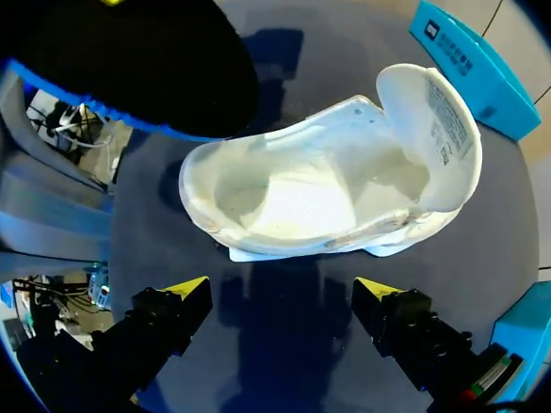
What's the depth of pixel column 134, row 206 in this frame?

About 22.3 centimeters.

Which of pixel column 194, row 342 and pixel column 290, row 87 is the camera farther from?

Pixel column 290, row 87.

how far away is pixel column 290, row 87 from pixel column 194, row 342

About 35.8 centimeters.

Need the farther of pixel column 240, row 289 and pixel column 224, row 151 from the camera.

Pixel column 240, row 289.

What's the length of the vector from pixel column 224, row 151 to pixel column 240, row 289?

About 14.1 centimeters.

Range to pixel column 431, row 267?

About 17.7 centimeters.

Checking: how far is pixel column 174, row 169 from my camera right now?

About 23.0 centimeters.

